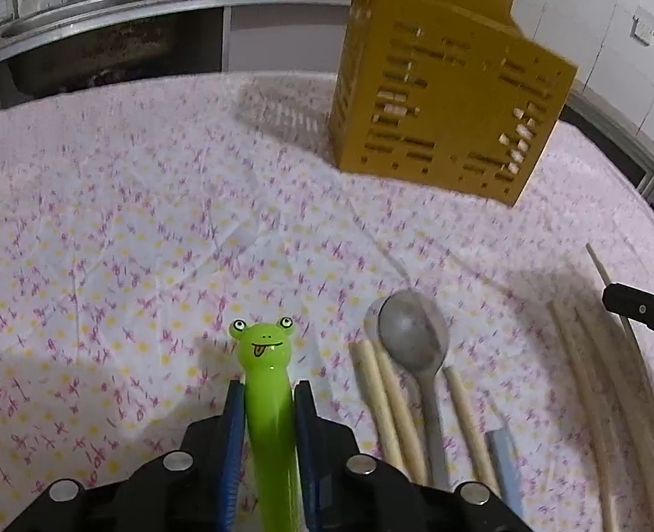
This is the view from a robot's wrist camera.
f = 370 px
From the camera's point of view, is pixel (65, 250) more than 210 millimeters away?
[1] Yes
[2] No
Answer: 2
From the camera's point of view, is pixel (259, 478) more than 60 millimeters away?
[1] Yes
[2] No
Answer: 1
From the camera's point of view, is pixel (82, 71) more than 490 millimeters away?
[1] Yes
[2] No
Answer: 1
